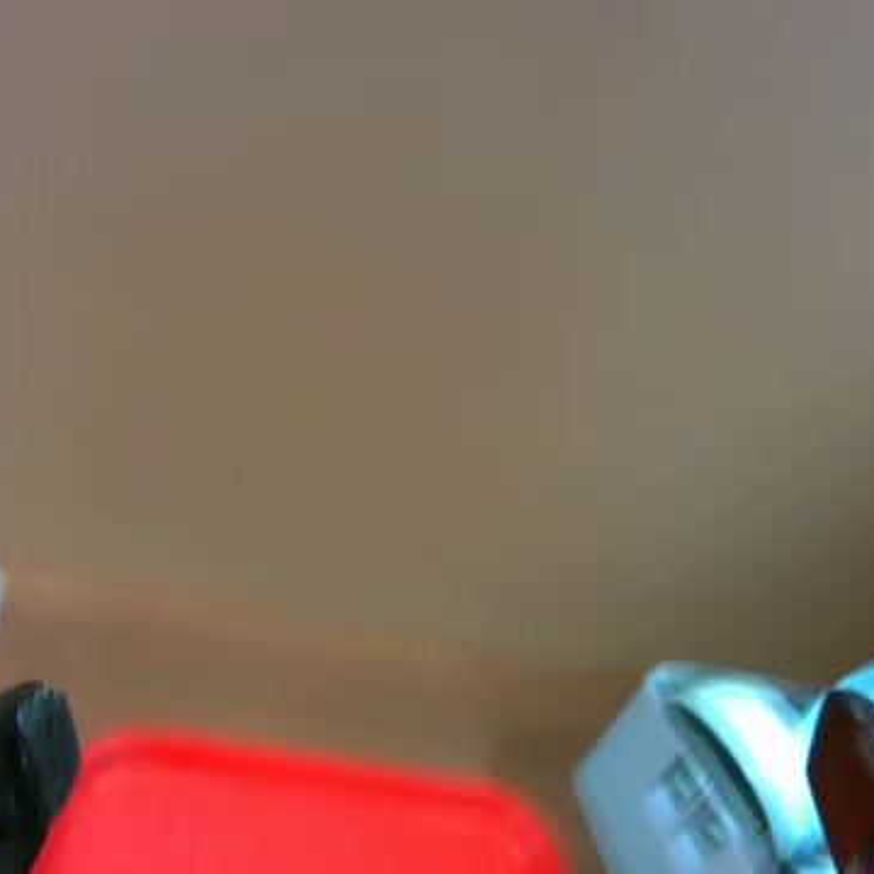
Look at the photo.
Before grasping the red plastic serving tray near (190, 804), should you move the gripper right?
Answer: No.
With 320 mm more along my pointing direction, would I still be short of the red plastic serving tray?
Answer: No.
